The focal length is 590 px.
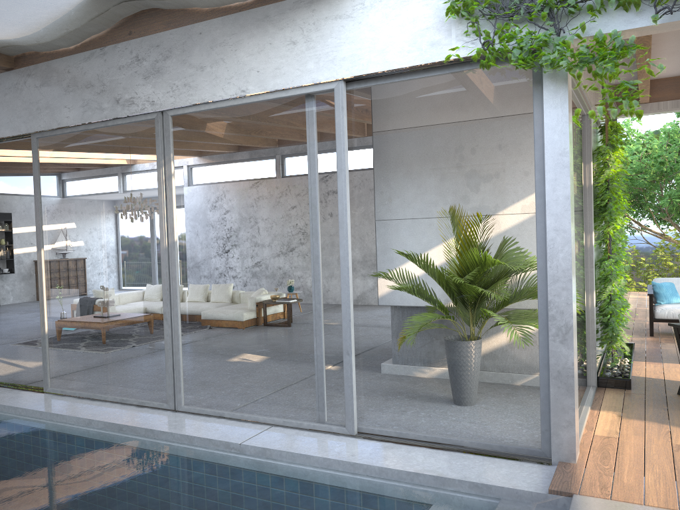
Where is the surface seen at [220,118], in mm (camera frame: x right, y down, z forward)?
(-1022, -1163, 5021)

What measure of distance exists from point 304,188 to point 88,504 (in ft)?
8.64

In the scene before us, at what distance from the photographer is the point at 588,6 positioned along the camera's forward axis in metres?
3.62

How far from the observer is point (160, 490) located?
151 inches

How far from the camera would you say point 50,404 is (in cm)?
576

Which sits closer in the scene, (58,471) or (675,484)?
(675,484)

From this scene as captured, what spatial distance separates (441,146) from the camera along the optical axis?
4.22m

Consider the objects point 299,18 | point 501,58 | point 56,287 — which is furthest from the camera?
point 56,287

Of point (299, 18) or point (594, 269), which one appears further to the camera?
point (594, 269)

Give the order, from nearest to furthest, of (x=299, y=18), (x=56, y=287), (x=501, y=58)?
(x=501, y=58) < (x=299, y=18) < (x=56, y=287)

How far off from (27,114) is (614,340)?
629 cm

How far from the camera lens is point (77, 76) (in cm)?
579

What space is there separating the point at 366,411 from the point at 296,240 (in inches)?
57.3

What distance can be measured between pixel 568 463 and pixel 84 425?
13.2 feet

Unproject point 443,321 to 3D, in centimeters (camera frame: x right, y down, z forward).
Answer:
(75, 48, 427)

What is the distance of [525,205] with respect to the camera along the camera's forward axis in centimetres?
397

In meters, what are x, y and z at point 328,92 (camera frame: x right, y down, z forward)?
(-0.09, -1.25, 4.53)

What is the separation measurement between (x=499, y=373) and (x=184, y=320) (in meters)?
2.79

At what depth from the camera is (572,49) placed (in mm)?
3609

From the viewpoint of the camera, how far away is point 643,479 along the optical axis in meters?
3.55

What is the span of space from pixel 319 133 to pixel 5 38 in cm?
331

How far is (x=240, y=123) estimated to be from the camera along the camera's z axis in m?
4.93

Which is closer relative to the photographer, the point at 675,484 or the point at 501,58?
the point at 675,484
